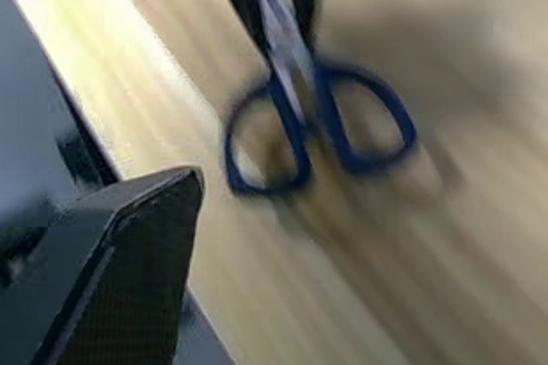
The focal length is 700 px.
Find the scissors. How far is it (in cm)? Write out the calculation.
Location: (295, 71)
Edges: (257, 83), (407, 112)
Apparent span = √((407 − 257)² + (112 − 83)²) = 153 px
Real span ≈ 7.4 cm
Distance from the camera = focal length × real span / apparent span = 700 × 7.4 / 153 = 33.9 cm
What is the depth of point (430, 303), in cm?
27.9
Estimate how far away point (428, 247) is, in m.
0.297
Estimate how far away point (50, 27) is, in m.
0.389
